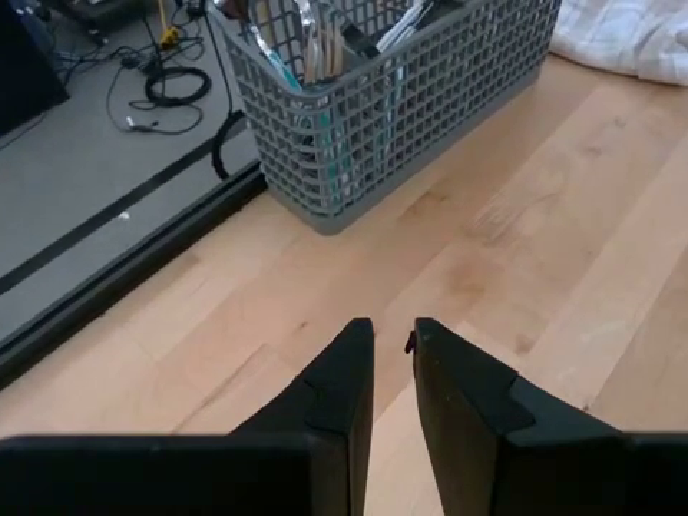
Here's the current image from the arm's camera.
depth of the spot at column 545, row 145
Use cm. approximately 41.8 cm
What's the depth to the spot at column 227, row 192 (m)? approximately 0.401 m
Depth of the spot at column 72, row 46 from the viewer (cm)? approximately 232.7 cm
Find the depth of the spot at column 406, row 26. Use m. approximately 0.328 m
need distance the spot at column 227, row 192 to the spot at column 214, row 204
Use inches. approximately 0.6 in
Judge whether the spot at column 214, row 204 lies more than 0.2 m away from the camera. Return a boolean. true
